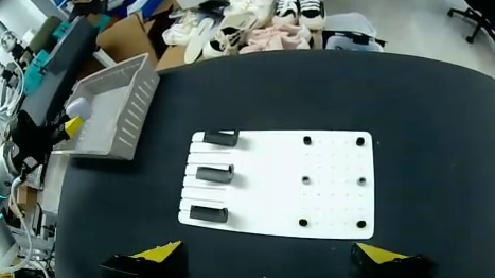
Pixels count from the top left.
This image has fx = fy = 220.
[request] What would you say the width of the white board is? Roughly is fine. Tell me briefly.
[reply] Maybe 16 cm.
